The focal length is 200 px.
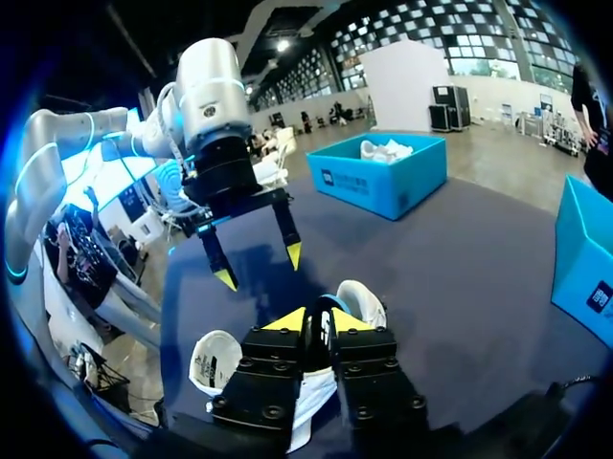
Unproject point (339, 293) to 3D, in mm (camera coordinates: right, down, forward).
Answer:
(21, 63, 212)

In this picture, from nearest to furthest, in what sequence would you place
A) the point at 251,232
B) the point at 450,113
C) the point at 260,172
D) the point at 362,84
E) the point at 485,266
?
the point at 485,266 → the point at 251,232 → the point at 260,172 → the point at 450,113 → the point at 362,84

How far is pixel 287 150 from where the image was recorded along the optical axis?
2615mm

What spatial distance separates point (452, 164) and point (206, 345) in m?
3.530

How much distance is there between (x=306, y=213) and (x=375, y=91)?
616.7 cm

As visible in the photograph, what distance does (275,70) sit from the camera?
18.037ft

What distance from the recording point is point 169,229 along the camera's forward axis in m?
3.262

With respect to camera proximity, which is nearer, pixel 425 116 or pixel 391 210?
pixel 391 210

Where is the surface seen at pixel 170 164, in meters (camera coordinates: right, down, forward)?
(-2.167, -1.022, 2.213)

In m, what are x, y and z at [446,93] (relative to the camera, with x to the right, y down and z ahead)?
(3.343, -3.748, 3.523)

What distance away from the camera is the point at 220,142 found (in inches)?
7.87

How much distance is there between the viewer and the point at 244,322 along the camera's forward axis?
332 millimetres

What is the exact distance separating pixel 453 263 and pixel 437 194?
0.271 metres

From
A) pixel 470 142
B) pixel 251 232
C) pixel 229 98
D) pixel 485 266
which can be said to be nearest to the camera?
pixel 229 98

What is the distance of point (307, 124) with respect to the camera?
6321 mm

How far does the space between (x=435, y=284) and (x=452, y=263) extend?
0.202 feet

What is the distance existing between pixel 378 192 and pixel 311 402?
1.415 feet

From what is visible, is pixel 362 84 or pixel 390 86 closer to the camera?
pixel 390 86

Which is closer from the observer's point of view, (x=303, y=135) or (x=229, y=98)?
(x=229, y=98)

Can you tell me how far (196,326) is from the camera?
1.124 ft

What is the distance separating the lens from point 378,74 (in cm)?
429.5

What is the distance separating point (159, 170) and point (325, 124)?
232.93 inches

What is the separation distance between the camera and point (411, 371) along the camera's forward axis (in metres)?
0.195
